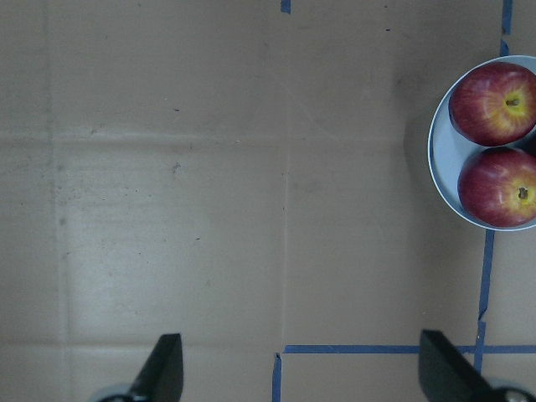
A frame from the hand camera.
Work out how much the end effector should move sideways and vertically to point at the apple at (492, 102). Reply in plain English. -> You'd go 18.8cm right and 12.8cm up.
The plate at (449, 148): nearer than 20cm to the end effector's fingertips? (yes/no) -> no
Teleop check — nudging the hand 10cm forward, would it still be short of the apple at (492, 102)? (yes/no) -> yes
